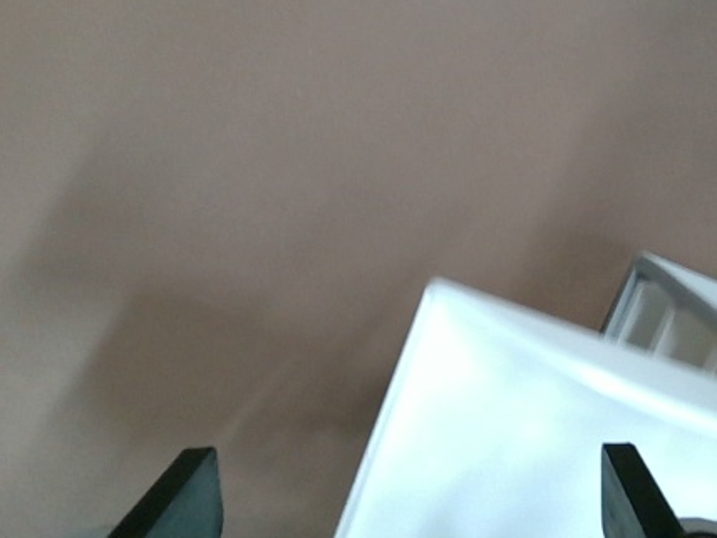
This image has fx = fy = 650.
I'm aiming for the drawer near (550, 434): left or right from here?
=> right
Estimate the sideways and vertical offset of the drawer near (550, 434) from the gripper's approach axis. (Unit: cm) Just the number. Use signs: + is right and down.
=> 5.3, 4.5
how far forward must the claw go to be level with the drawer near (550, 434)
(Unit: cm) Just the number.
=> 10.8
